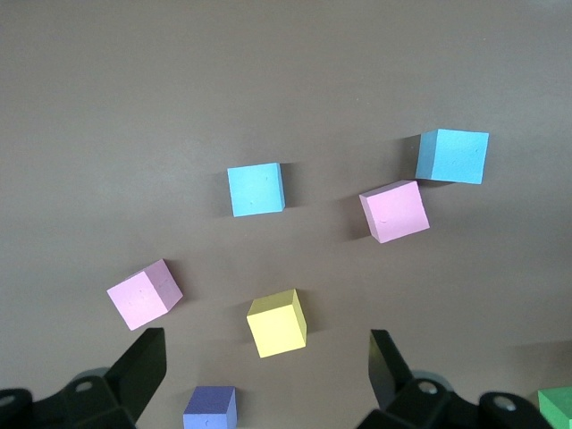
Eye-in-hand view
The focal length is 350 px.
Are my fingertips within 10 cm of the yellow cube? No.
